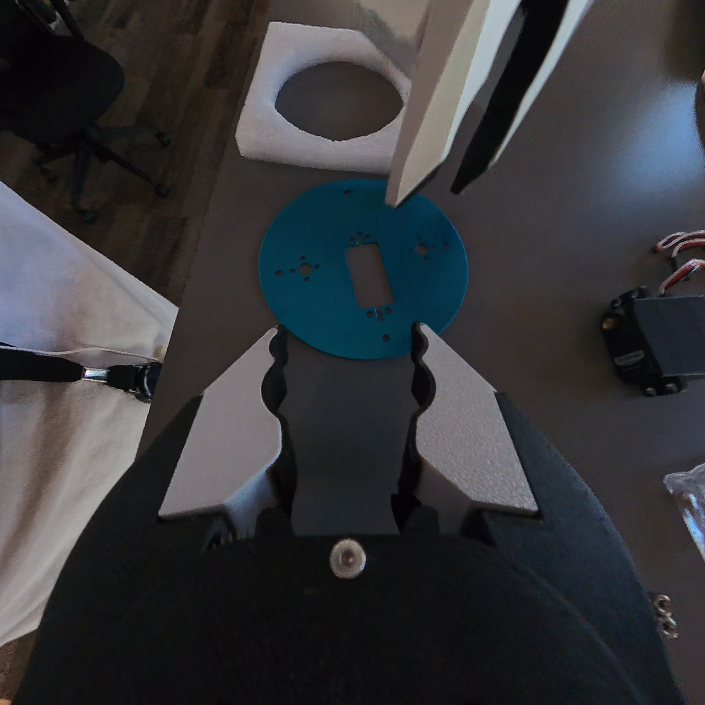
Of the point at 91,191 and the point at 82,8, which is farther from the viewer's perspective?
the point at 82,8

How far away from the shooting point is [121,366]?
0.196 m

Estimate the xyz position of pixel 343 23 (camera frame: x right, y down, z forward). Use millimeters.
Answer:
(-7, -266, 239)

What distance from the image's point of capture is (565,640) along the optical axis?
0.041m

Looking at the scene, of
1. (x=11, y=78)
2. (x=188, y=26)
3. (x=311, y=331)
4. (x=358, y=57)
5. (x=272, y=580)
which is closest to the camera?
(x=272, y=580)

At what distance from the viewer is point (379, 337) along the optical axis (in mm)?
158

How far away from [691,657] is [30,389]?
329mm

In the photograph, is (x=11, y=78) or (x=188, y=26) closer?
(x=11, y=78)

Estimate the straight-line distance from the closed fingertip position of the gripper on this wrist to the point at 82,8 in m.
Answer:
3.618

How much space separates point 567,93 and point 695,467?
0.262 m

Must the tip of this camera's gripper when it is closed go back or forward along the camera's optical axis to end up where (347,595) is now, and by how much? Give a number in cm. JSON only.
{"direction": "back", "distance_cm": 10.7}

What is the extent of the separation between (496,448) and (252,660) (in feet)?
0.206

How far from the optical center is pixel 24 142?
172.3 centimetres

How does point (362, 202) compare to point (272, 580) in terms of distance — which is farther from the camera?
point (362, 202)

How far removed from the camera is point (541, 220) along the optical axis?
0.610ft

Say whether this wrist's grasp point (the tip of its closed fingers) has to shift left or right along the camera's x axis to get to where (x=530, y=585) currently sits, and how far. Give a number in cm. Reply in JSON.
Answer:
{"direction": "right", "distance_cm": 3.0}

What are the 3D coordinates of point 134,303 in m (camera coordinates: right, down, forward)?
(-0.167, -0.038, 0.228)

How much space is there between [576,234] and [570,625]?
0.210m

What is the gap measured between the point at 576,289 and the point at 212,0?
3.423 metres

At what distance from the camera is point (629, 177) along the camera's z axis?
0.650 ft

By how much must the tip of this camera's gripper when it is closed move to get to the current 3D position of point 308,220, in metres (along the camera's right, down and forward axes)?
(-0.025, -0.066, 0.026)

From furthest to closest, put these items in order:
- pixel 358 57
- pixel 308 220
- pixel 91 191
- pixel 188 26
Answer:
pixel 188 26 → pixel 91 191 → pixel 358 57 → pixel 308 220

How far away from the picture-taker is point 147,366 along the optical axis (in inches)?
8.11

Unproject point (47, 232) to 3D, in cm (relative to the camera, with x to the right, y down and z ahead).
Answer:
(-19.2, -7.6, 18.6)

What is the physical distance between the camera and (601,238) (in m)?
0.183

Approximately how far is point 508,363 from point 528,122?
0.184m

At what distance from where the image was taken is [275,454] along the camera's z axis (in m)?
0.072
